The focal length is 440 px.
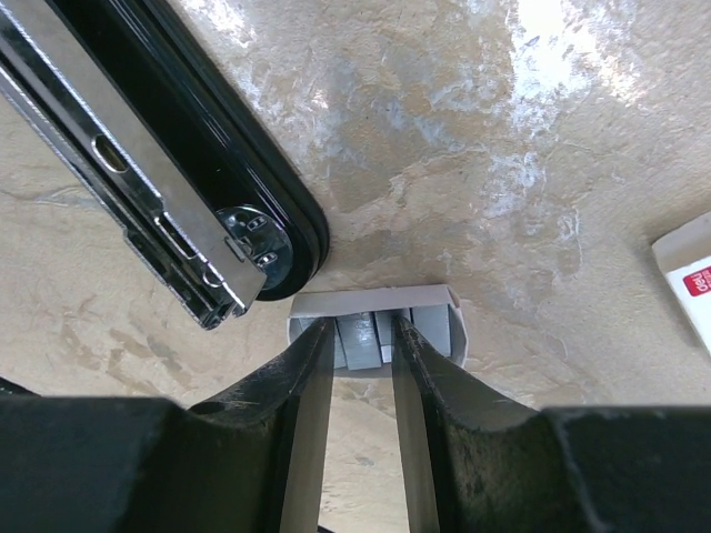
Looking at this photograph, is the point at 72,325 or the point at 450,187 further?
the point at 72,325

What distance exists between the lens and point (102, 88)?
3.72 inches

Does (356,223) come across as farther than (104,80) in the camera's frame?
Yes

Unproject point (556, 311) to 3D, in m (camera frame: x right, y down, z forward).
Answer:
(0.066, 0.013, 0.151)

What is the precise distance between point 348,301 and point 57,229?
0.106m

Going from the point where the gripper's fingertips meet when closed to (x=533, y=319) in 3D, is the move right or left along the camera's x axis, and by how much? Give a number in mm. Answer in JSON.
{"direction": "right", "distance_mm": 61}

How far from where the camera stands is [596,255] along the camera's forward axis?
5.40 inches

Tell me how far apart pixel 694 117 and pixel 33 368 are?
10.41 inches

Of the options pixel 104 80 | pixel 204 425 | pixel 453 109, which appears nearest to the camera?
pixel 204 425

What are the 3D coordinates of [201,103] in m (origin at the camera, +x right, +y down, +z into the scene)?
(-0.042, -0.043, 0.111)

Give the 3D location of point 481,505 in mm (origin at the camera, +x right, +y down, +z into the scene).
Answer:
(13, 26, 49)

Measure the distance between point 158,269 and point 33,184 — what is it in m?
0.074

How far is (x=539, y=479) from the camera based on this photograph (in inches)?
1.30

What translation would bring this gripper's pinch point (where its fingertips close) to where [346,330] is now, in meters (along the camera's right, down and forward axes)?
(-0.005, 0.002, 0.002)

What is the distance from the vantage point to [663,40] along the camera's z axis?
0.103m

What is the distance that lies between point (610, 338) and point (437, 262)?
0.070 metres

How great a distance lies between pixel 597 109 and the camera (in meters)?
0.114

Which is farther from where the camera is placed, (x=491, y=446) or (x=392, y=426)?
(x=392, y=426)

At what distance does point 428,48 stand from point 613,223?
0.076m

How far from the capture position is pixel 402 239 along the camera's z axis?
0.141 m

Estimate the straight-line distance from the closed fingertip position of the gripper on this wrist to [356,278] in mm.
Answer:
16

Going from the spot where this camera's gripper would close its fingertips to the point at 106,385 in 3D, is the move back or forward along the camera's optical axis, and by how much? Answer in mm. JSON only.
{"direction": "forward", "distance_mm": 49}

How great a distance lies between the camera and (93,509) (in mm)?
29

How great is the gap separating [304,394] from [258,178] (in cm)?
6.4

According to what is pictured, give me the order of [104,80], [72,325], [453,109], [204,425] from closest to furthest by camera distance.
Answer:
[204,425], [104,80], [453,109], [72,325]

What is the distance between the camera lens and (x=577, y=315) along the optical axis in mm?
151

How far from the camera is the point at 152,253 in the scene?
0.106 metres
